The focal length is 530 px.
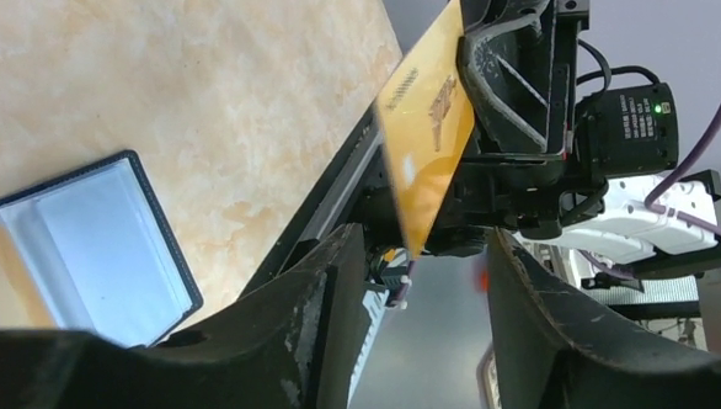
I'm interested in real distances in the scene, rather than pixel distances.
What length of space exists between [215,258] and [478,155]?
19.9 cm

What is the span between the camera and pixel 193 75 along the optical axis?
1.202ft

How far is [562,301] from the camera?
88 millimetres

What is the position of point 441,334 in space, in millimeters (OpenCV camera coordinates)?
(104, 164, 677)

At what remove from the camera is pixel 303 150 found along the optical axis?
18.41 inches

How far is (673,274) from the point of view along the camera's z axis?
0.535 meters

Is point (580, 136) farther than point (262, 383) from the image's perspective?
Yes

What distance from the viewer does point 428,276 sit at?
2.195 ft

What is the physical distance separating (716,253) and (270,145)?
430 millimetres

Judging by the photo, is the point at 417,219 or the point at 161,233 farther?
the point at 161,233

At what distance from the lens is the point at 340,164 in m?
0.518

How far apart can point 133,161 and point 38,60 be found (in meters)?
0.067

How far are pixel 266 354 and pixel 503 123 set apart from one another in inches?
6.98

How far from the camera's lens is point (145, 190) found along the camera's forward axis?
316 mm

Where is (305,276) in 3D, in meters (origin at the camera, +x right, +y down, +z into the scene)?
(-0.010, 0.014, 0.104)

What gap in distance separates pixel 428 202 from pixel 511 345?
6.3 centimetres

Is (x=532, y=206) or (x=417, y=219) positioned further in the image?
(x=532, y=206)

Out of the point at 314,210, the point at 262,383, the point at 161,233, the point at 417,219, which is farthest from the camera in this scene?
the point at 314,210

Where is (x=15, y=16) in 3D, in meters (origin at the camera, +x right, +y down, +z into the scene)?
(-0.166, -0.091, 0.271)

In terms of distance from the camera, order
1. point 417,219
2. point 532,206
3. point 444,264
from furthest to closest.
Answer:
1. point 444,264
2. point 532,206
3. point 417,219

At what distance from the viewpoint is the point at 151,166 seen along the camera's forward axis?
330mm

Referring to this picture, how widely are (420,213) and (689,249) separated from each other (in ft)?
1.539

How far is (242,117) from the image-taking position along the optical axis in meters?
0.404
